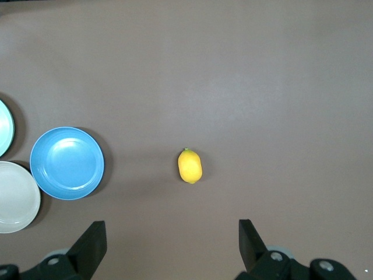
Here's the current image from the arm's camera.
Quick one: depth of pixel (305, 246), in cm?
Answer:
approximately 63.8 centimetres
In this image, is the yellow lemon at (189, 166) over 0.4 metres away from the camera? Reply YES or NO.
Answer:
YES
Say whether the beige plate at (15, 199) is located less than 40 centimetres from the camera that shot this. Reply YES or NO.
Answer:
NO
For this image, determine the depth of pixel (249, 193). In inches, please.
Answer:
approximately 24.7 inches
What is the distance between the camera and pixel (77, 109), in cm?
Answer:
approximately 61.2 centimetres
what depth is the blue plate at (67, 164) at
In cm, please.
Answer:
approximately 61.4 centimetres
